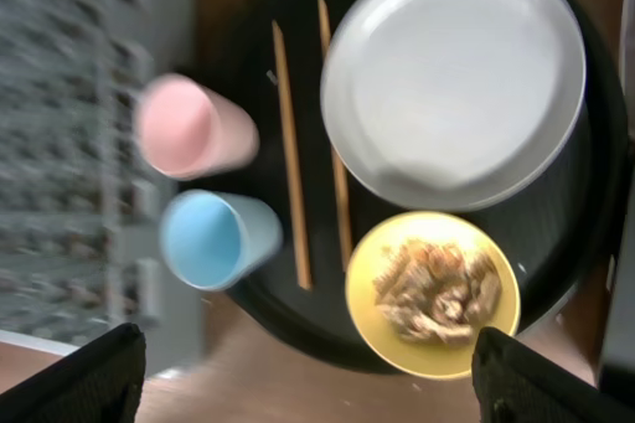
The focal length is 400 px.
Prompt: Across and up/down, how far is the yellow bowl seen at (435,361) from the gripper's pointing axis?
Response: 94 mm right and 159 mm down.

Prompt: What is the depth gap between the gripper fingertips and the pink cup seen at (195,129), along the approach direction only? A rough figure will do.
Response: 261 mm.

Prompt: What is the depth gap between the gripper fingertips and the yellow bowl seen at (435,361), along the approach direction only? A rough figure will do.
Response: 146 mm.

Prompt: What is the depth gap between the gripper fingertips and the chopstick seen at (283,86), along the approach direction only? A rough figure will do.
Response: 306 mm.

